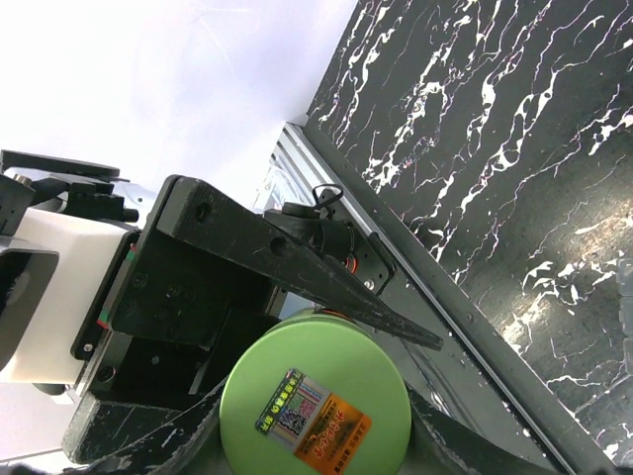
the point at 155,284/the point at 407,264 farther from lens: point at 407,264
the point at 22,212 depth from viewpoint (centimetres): 12
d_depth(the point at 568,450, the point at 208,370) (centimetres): 19
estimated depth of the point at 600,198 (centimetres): 31
